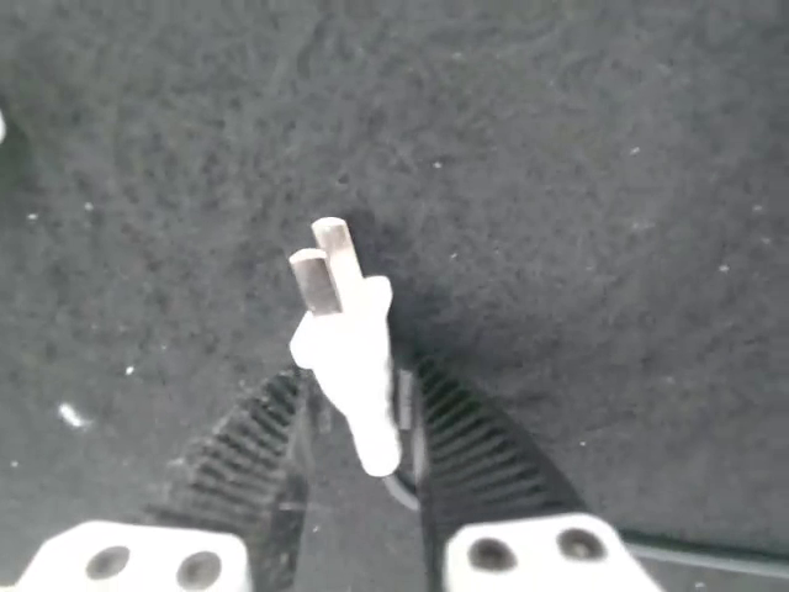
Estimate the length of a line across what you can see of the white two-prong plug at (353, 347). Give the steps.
Real span ≈ 1.9 cm
Edges: (291, 351), (388, 345)
Apparent span = √((388 − 291)² + (351 − 345)²) = 97 px
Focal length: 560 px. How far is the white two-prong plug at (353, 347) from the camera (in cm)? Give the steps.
Depth = focal length × real span ÷ apparent span = 560 × 1.9 ÷ 97 = 11.0 cm
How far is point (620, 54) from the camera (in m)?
0.091
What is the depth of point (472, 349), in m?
0.117
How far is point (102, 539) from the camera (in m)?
0.074
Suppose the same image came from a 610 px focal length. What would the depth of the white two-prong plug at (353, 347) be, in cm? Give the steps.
Depth = focal length × real span ÷ apparent span = 610 × 1.9 ÷ 97 = 11.9 cm
